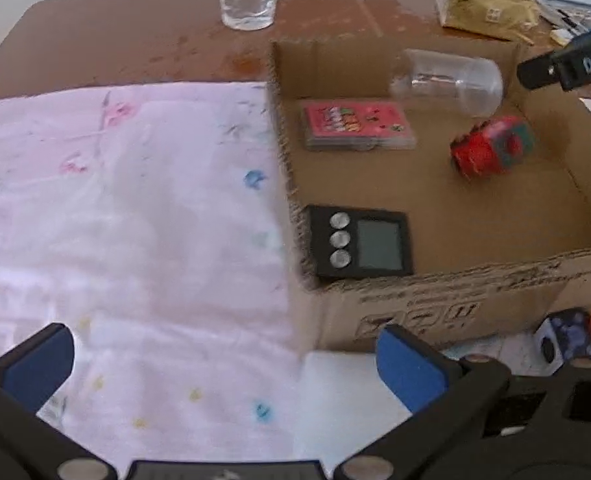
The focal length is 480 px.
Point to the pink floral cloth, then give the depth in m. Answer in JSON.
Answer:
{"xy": [75, 220], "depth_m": 0.316}

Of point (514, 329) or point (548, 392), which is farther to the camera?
point (514, 329)

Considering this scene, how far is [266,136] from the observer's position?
392 millimetres

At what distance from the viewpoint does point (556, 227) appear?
32.8 cm

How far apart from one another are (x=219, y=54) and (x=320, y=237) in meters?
0.287

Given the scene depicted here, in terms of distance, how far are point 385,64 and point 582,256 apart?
9.72 inches

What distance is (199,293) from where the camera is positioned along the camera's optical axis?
0.290m

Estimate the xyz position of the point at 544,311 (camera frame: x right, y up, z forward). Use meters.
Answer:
(0.153, -0.044, 0.264)

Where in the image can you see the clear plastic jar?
[448, 82]

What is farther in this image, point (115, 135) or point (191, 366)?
point (115, 135)

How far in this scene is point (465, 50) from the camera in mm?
392

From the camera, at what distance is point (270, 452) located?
0.234 metres

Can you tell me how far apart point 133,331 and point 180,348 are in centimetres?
3.0

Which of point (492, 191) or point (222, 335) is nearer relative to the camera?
point (222, 335)

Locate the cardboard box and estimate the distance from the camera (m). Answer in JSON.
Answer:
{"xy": [484, 295], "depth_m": 0.233}

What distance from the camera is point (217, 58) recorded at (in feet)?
1.564

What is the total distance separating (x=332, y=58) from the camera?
1.266 ft

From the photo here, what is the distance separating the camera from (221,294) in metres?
0.291

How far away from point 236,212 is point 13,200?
0.175 metres

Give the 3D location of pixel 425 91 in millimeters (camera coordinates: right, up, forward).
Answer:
(110, 120, 374)
